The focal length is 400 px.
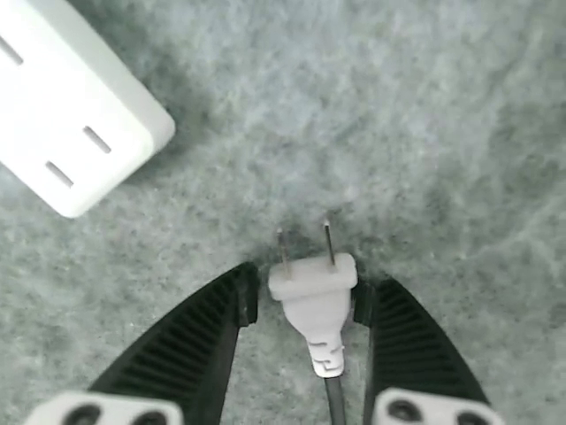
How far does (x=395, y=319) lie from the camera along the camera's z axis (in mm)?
101

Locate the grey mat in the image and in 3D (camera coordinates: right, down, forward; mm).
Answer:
[441,134], at (42, -19, 104)

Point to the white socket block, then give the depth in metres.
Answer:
(72, 115), 0.089 metres

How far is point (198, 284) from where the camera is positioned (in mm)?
124

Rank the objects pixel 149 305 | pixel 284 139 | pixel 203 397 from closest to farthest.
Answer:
pixel 203 397 → pixel 284 139 → pixel 149 305

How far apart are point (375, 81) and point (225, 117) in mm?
39

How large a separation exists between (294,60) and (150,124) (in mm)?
37

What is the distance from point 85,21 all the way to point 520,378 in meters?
0.169

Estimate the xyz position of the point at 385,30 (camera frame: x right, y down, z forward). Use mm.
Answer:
(25, -42, 95)

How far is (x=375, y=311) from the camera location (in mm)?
106

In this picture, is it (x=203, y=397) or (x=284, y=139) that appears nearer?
(x=203, y=397)

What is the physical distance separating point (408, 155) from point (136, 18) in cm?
7.5

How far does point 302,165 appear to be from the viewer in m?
0.108

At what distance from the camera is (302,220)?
11.5cm

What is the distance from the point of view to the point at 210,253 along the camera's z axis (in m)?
0.120

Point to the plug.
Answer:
(312, 287)

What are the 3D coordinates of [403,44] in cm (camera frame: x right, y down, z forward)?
(3.0, -3.9, 9.6)

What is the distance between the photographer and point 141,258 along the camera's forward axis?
4.75 inches

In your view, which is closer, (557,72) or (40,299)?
(557,72)

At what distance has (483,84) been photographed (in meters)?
0.099
